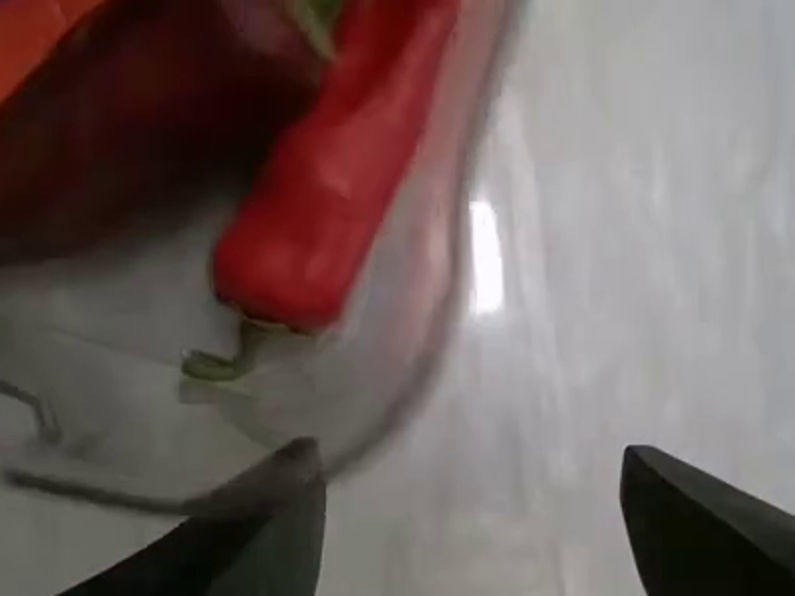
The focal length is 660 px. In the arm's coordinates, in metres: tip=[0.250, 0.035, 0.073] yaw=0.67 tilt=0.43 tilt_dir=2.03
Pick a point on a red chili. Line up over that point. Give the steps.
Red chili: at (335, 172)
Going straight down, the gripper lands at: (417, 449)
Offset right in the image ≈ -0.024 m
Offset up in the image ≈ 0.066 m
Image right, in the arm's axes = (cos(yaw), sin(yaw)) = (cos(0.67), sin(0.67)) = (0.784, 0.621)
Image up, in the arm's axes = (-sin(yaw), cos(yaw)) = (-0.621, 0.784)
Move = offset right × image right + offset up × image up = -0.024 × (0.784, 0.621) + 0.066 × (-0.621, 0.784) = (-0.060, 0.037) m
New position = tip + move = (0.250, 0.035) + (-0.060, 0.037) = (0.190, 0.072) m
Distance to move = √((-0.060)² + 0.037²) = 0.070 m
Lined up to begin with (within 0.02 m)? 0.070 ≥ 0.02, so no
